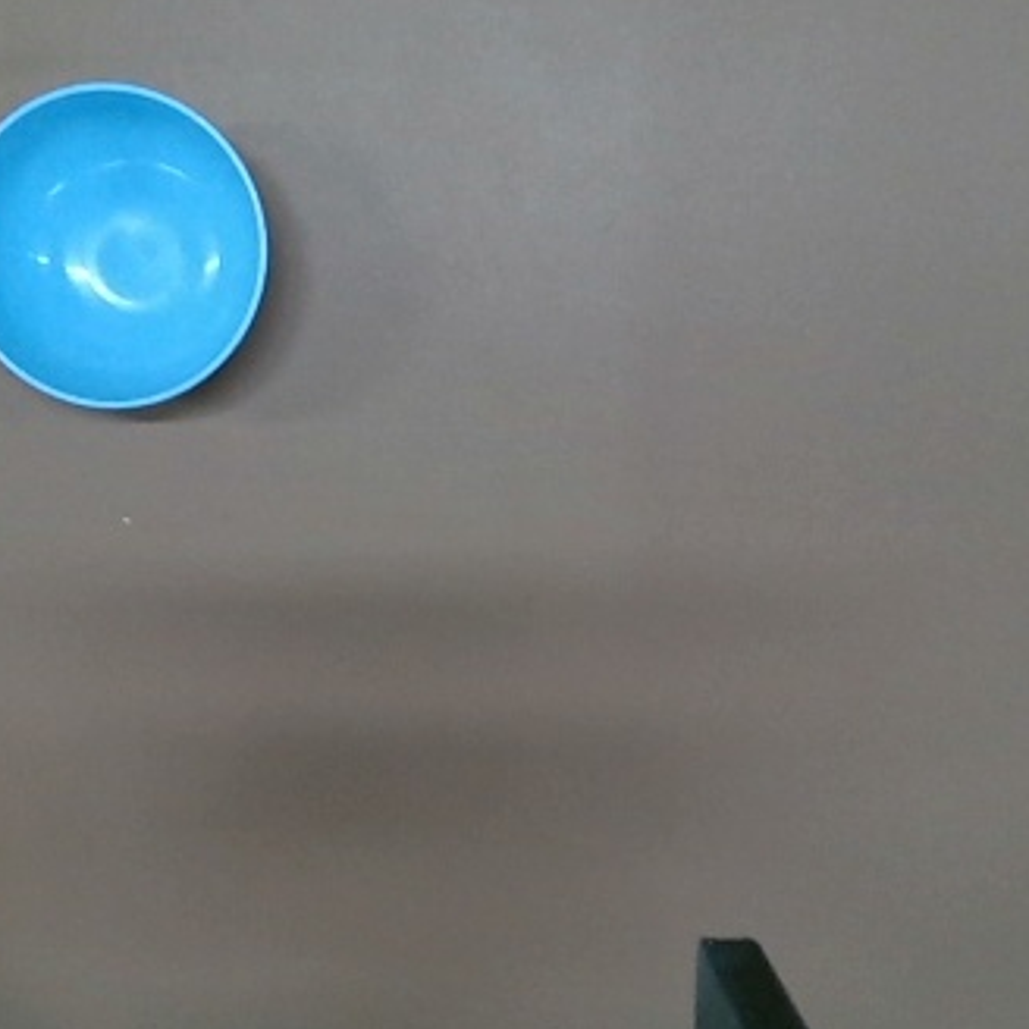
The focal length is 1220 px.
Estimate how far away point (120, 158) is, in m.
0.542
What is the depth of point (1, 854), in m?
0.611
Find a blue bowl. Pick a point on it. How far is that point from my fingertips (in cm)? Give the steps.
Where the fingertips would meet: at (341, 965), depth ≈ 16.4 cm
Blue bowl: at (111, 233), depth ≈ 55.4 cm
Forward = object depth - fingertip depth = 55.4 - 16.4 = 39.0 cm
Right of the fingertips ≈ -12.9 cm
Down from the fingertips ≈ -18.7 cm
Total distance = sqrt(forward^2 + right^2 + down^2) = sqrt(39.0^2 + (-12.9)^2 + (-18.7)^2) = 45.1 cm
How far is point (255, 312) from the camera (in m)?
0.524
